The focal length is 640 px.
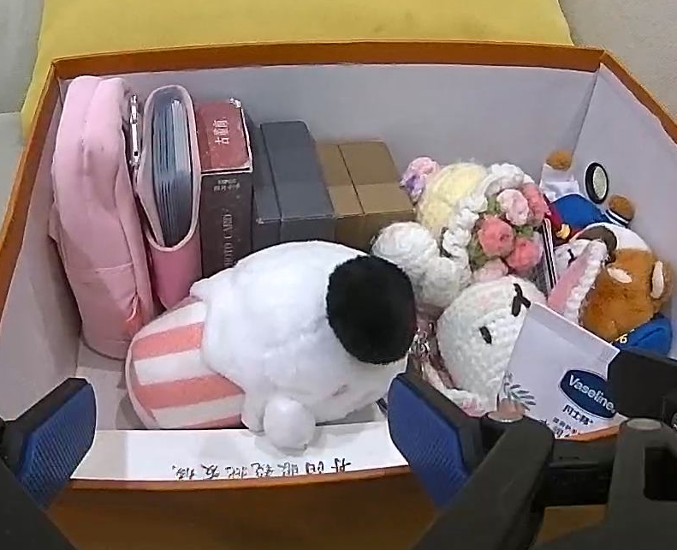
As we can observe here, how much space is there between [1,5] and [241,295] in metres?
0.416

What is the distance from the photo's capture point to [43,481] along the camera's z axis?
0.095 meters

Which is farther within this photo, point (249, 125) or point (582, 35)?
point (582, 35)

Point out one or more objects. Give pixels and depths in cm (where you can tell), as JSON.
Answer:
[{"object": "brown plush", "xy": [628, 295], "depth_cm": 26.5}, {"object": "dark red box", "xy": [223, 188], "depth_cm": 23.9}, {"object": "Vaseline packet", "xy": [568, 373]}, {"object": "grey box", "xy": [290, 184], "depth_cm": 25.8}, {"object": "black pom-pom", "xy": [371, 311], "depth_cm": 20.4}, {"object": "pink pouch", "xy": [93, 214], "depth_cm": 20.3}]

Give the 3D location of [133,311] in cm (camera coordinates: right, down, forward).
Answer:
(-7.6, 1.4, 23.0)

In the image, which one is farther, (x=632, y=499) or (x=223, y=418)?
(x=223, y=418)

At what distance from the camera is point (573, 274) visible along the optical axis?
0.258 m

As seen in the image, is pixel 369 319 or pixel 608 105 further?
pixel 608 105

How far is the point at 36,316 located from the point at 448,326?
161 mm

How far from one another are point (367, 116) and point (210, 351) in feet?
0.442

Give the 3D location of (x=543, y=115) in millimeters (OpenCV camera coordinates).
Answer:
(108, -81, 312)

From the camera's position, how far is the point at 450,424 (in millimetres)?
108

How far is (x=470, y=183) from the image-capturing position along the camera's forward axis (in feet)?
0.903

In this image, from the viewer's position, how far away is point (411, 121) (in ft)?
0.975

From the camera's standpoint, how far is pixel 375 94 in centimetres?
28.3

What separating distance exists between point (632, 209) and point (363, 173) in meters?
0.149

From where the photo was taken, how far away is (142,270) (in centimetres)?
22.2

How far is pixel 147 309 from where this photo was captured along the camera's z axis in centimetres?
23.5
